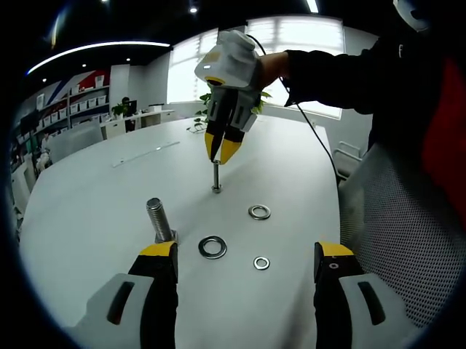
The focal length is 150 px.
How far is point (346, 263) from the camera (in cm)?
6.9
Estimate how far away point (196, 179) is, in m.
0.322
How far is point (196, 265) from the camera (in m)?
0.152
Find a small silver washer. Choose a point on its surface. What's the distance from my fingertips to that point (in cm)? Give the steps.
Where the fingertips would meet: pixel (245, 249), depth ≈ 11.6 cm
Small silver washer: pixel (255, 207), depth ≈ 25.2 cm
Forward = object depth - fingertip depth = 25.2 - 11.6 = 13.6 cm
Right of the fingertips ≈ 2.0 cm
Down from the fingertips ≈ -0.9 cm
Straight-line distance = sqrt(forward^2 + right^2 + down^2) = sqrt(13.6^2 + 2.0^2 + (-0.9)^2) = 13.8 cm
